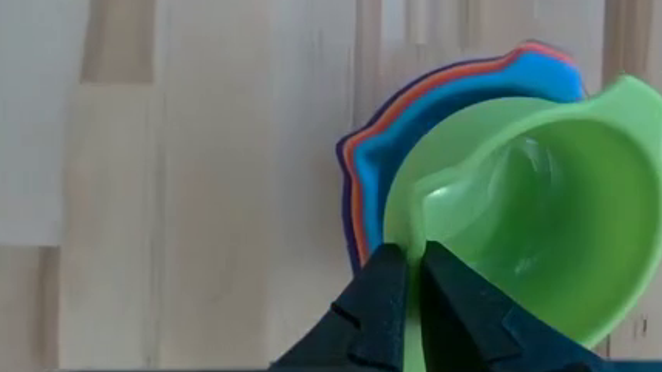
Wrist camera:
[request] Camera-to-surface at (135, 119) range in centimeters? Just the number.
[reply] 21.4
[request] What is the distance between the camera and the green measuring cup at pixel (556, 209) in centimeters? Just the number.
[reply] 13.2
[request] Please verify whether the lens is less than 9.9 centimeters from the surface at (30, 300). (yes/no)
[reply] No
